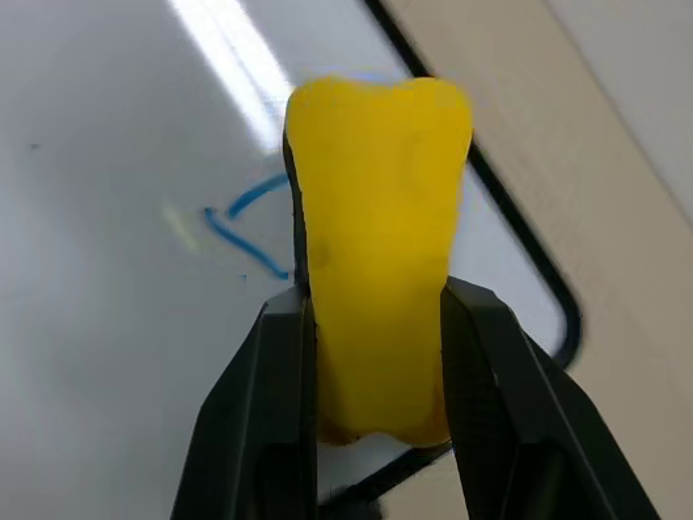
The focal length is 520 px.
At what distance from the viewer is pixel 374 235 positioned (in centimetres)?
9.4

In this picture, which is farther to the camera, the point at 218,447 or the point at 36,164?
the point at 36,164

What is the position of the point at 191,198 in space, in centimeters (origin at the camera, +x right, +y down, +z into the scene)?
(-3.6, -1.4, 11.8)

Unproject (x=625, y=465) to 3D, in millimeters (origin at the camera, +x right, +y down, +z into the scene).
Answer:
(33, 25, 63)

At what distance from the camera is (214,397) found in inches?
2.72

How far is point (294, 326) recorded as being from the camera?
0.263 ft

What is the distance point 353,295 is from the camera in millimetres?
93

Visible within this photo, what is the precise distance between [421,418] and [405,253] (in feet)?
0.099

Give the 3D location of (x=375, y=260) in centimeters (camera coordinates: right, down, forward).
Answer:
(0.5, 0.0, 9.4)

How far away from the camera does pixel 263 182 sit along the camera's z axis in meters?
0.121

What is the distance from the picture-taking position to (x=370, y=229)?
3.70 inches

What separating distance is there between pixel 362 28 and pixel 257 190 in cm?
4.9

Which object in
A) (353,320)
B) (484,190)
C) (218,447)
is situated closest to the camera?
(218,447)

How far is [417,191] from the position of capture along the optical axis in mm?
96

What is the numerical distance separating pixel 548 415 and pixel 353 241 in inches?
1.70

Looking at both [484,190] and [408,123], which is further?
[484,190]

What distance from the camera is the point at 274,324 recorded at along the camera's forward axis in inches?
3.19

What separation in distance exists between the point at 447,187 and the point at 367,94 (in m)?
0.023

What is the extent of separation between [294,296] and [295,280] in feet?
0.075

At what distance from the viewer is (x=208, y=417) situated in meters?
0.067

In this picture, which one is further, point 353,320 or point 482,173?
point 482,173

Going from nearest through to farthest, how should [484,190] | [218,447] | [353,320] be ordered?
[218,447] < [353,320] < [484,190]

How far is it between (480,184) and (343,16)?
0.056m
